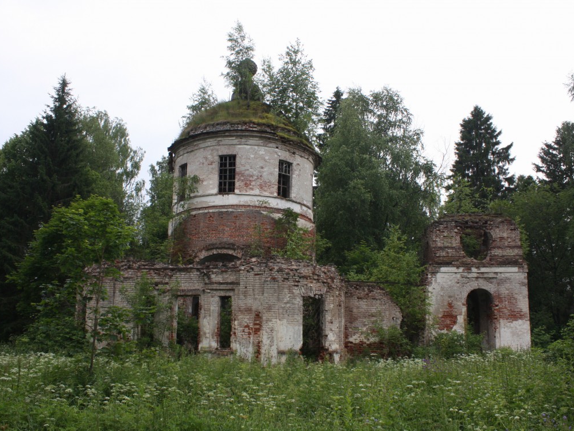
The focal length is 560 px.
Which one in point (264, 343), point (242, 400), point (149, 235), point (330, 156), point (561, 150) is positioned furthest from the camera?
point (561, 150)

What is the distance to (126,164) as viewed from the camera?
35.8 m

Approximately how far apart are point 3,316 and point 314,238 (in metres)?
12.8

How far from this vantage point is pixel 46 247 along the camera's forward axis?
1980cm

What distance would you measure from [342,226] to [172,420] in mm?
18489

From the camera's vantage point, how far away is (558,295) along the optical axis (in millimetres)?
26704

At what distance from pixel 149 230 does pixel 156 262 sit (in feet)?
18.9

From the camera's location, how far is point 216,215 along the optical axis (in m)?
18.8

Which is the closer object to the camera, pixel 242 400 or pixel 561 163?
pixel 242 400

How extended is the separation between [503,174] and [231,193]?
22984 millimetres

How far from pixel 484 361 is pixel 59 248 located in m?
14.2

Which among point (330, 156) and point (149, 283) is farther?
point (330, 156)

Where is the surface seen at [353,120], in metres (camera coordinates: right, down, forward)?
(3.15, -4.49, 26.72)

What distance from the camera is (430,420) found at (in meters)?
7.56

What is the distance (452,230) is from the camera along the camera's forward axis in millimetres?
19027

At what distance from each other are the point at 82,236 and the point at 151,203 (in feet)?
55.8

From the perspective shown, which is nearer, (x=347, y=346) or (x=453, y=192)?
(x=347, y=346)

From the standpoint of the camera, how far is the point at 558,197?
1112 inches

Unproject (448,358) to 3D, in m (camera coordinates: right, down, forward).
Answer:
(4.70, 4.16, 16.41)

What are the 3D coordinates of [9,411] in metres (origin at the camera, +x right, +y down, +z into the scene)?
(-3.61, 2.54, 7.34)

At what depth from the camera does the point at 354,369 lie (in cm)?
1096

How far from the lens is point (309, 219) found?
20310 millimetres

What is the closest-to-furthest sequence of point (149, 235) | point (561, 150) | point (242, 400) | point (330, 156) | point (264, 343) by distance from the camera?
point (242, 400)
point (264, 343)
point (149, 235)
point (330, 156)
point (561, 150)
